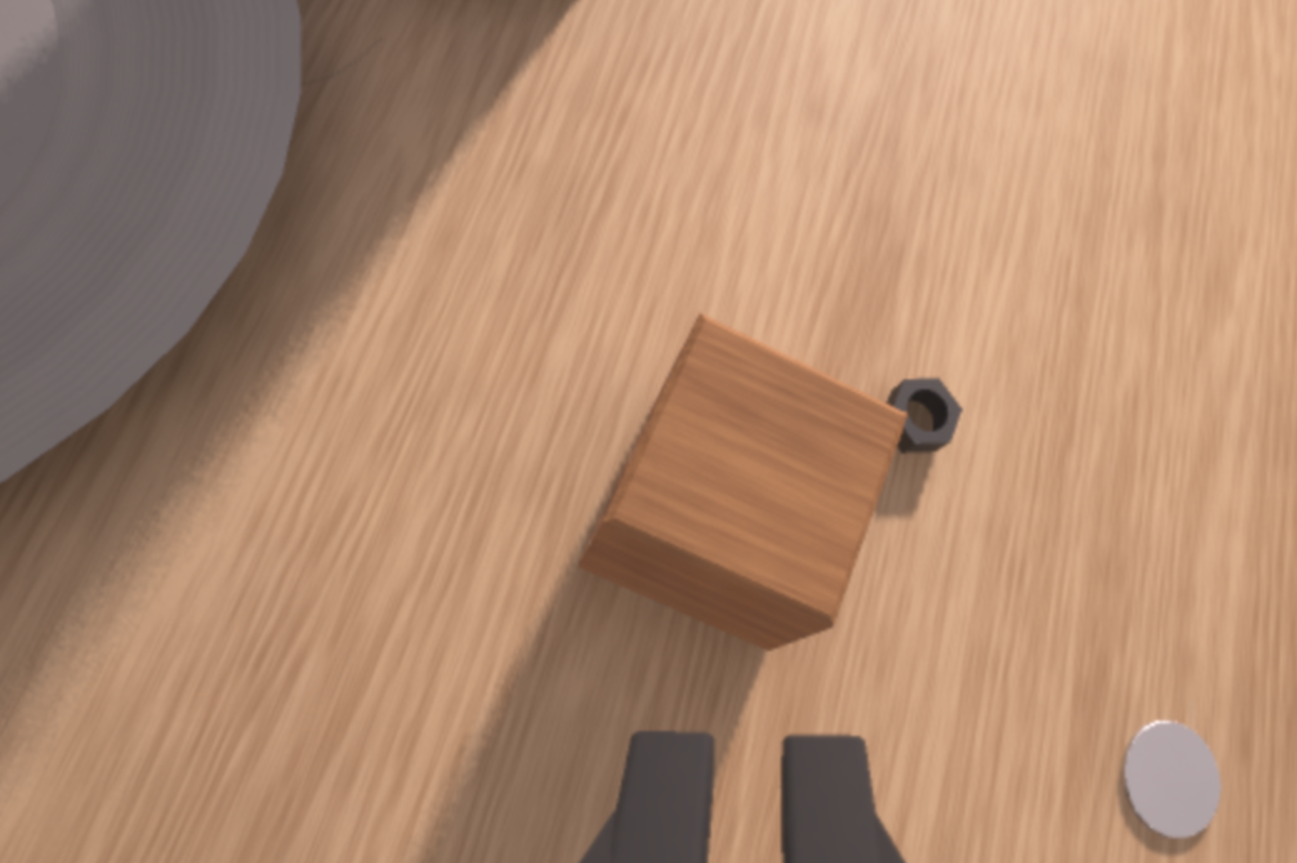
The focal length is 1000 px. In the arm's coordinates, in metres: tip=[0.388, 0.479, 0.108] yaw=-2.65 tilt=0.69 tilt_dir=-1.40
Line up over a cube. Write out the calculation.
Cube: at (747, 490)
Spot straight below the gripper: (626, 761)
Offset right in the picture ≈ 0.012 m
Offset up in the picture ≈ 0.046 m
Picture right, in the arm's axes = (cos(yaw), sin(yaw)) = (cos(-2.65), sin(-2.65)) = (-0.882, -0.472)
Picture up, in the arm's axes = (-sin(yaw), cos(yaw)) = (0.472, -0.882)
Move = offset right × picture right + offset up × picture up = 0.012 × (-0.882, -0.472) + 0.046 × (0.472, -0.882) = (0.011, -0.046) m
Goal = tip + move = (0.388, 0.479) + (0.011, -0.046) = (0.399, 0.433) m
Distance to move = √(0.011² + (-0.046)²) = 0.047 m
Lined up before the move (within 0.02 m)? 0.047 ≥ 0.02, so no
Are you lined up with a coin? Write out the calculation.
Coin: at (1171, 779)
Spot straight below the gripper: (626, 761)
Offset right in the picture ≈ 0.127 m
Offset up in the picture ≈ -0.001 m
Picture right, in the arm's axes = (cos(yaw), sin(yaw)) = (cos(-2.65), sin(-2.65)) = (-0.882, -0.472)
Picture up, in the arm's axes = (-sin(yaw), cos(yaw)) = (0.472, -0.882)
Move = offset right × picture right + offset up × picture up = 0.127 × (-0.882, -0.472) + (-0.001) × (0.472, -0.882) = (-0.112, -0.059) m
Goal = tip + move = (0.388, 0.479) + (-0.112, -0.059) = (0.276, 0.420) m
Distance to move = √((-0.112)² + (-0.059)²) = 0.127 m
Lined up (within 0.02 m)? 0.127 ≥ 0.02, so no
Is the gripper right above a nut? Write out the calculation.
Nut: at (939, 410)
Spot straight below the gripper: (626, 761)
Offset right in the picture ≈ 0.069 m
Offset up in the picture ≈ 0.082 m
Picture right, in the arm's axes = (cos(yaw), sin(yaw)) = (cos(-2.65), sin(-2.65)) = (-0.882, -0.472)
Picture up, in the arm's axes = (-sin(yaw), cos(yaw)) = (0.472, -0.882)
Move = offset right × picture right + offset up × picture up = 0.069 × (-0.882, -0.472) + 0.082 × (0.472, -0.882) = (-0.022, -0.105) m
Goal = tip + move = (0.388, 0.479) + (-0.022, -0.105) = (0.366, 0.374) m
Distance to move = √((-0.022)² + (-0.105)²) = 0.107 m
Lined up (within 0.02 m)? 0.107 ≥ 0.02, so no
